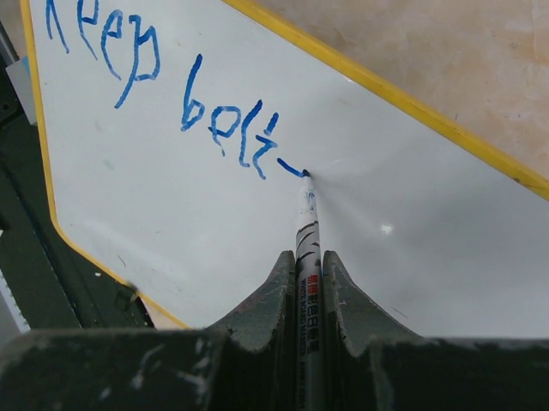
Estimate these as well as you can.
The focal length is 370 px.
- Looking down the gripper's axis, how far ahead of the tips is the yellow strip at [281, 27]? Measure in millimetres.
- ~83 millimetres
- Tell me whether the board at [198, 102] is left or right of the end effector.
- Left
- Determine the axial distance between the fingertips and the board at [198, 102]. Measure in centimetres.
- ~9.0 centimetres
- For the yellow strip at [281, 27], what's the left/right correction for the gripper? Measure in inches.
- Left 0.6 inches
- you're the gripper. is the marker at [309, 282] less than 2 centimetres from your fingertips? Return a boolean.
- False
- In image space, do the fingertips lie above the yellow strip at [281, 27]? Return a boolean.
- False
